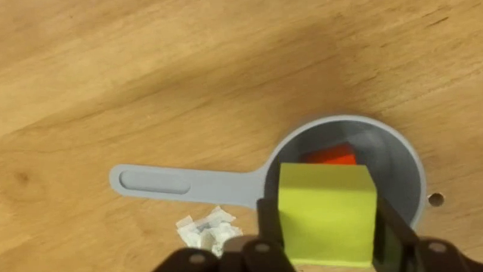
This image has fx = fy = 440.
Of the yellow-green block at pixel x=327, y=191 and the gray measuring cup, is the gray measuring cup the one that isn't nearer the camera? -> Yes
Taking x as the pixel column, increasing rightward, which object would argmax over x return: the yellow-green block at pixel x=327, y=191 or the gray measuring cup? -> The yellow-green block
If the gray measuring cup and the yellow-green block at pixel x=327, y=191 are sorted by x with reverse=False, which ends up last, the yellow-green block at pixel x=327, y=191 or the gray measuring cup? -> The yellow-green block
